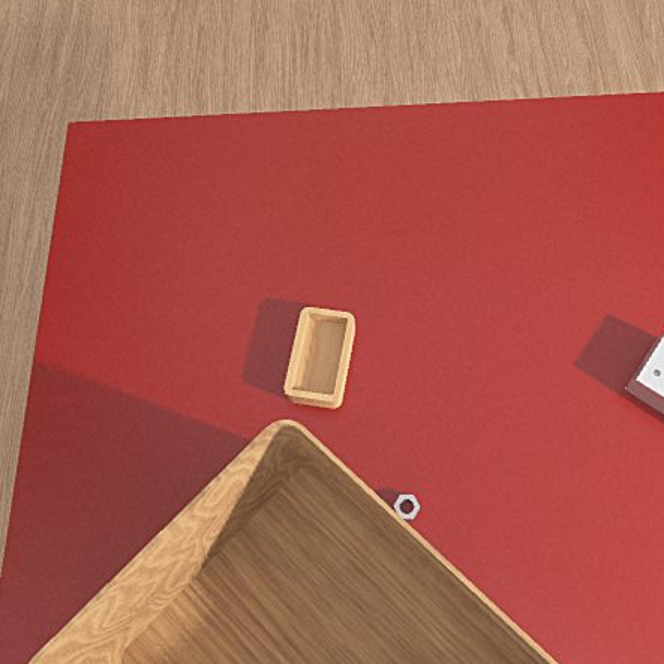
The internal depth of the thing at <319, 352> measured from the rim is 13 mm.
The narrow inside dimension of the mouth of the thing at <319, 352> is 32 mm.
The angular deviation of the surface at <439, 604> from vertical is 90°.
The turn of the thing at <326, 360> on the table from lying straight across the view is 79°.
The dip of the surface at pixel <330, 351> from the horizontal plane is 0°.
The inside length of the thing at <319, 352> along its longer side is 62 mm.
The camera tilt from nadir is 24°.
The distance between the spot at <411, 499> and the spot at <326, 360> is 123 mm.
